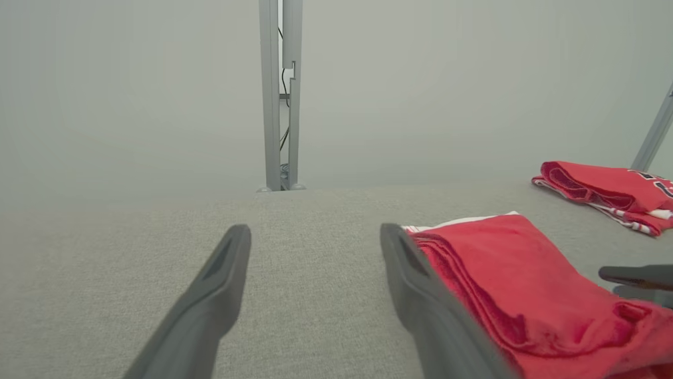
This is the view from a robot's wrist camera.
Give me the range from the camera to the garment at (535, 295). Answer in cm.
Roughly 19 centimetres.
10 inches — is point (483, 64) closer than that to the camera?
No.
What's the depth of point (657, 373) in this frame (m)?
Roughly 0.19 metres.
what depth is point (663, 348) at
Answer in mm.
Roughly 167 millimetres.
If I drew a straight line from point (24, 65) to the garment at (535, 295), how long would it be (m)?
Roughly 0.77 metres.
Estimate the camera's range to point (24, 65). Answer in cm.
Roughly 51 centimetres.
